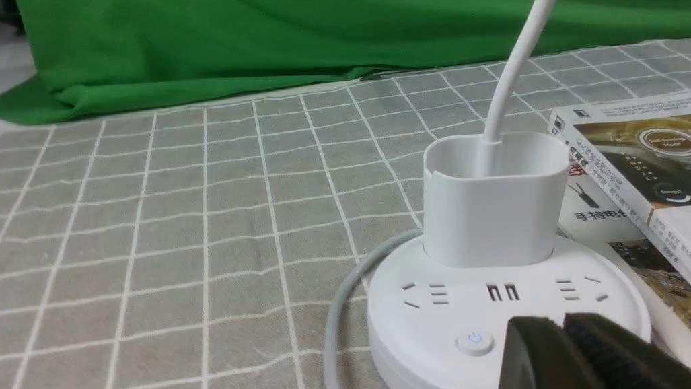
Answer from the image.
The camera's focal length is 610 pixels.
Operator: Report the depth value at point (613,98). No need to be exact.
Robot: Approximately 0.53 meters
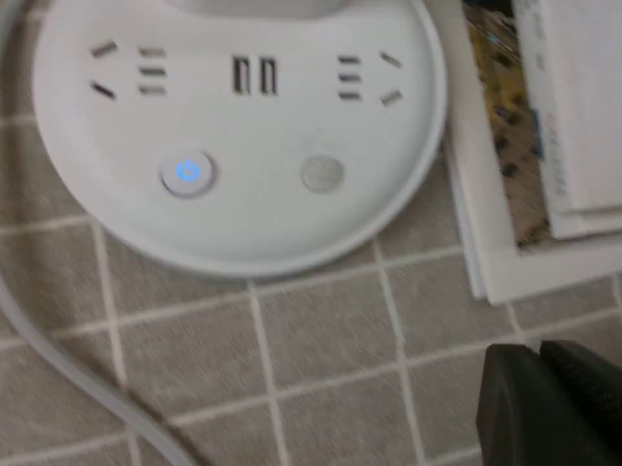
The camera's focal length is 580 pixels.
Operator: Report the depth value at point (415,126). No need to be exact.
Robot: Approximately 0.20 meters
